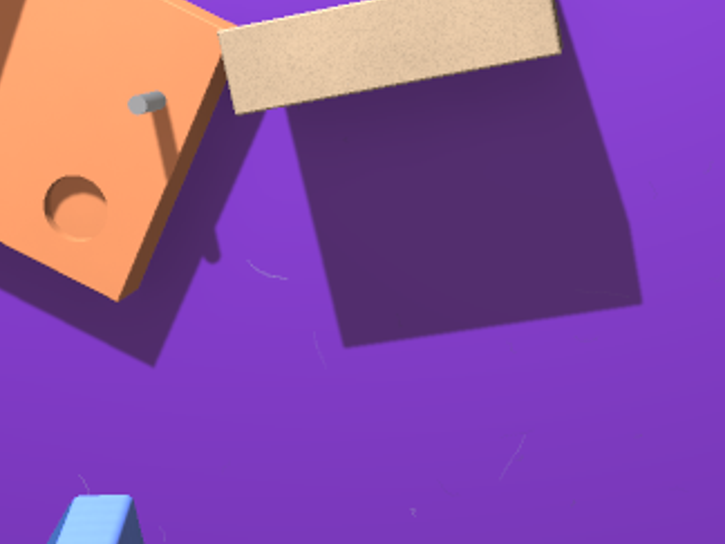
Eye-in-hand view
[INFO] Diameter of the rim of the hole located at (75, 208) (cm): 3 cm
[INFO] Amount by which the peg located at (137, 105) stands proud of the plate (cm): 2 cm
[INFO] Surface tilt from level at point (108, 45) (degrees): 0 deg
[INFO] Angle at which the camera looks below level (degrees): 72 deg
